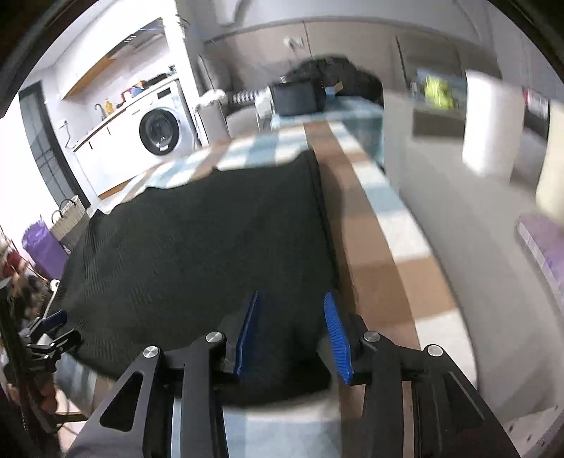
- Does point (453, 178) sit beyond the 28cm mark from the camera?
Options: Yes | No
- No
- I want to know how far point (291, 418) is from the camera.
Options: 10.4cm | 26.7cm | 6.5cm | 16.7cm
- 10.4cm
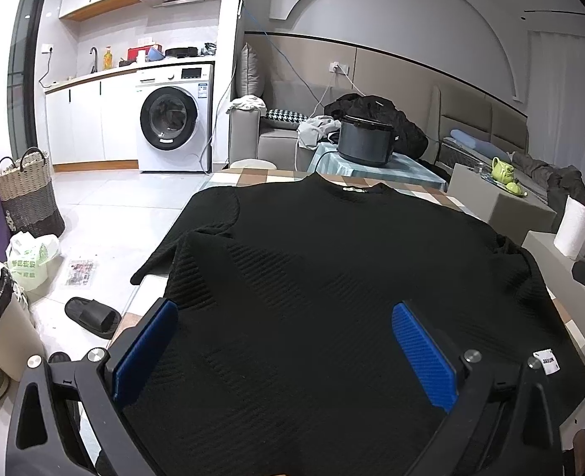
- Does point (390, 369) sit beyond the 14cm mark from the camera?
Options: No | Yes
- Yes
- I want to know how far point (317, 261) is from the camera.
Options: 16.4cm | 26.5cm | 42.8cm | 69.2cm
- 42.8cm
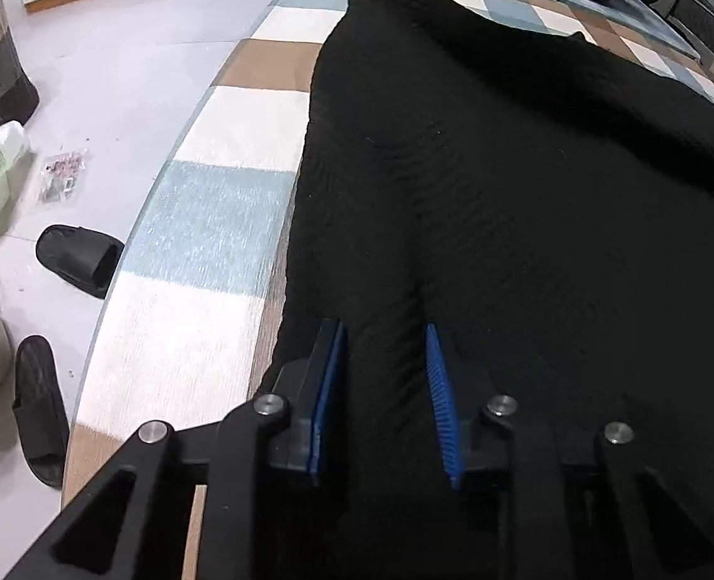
- Does point (90, 79) sit beyond the 240cm mark from the camera?
Options: No | Yes
- No
- I want to know how far point (531, 1) is from the camera.
Options: 21.7cm | 73.5cm | 11.8cm | 40.0cm
- 40.0cm
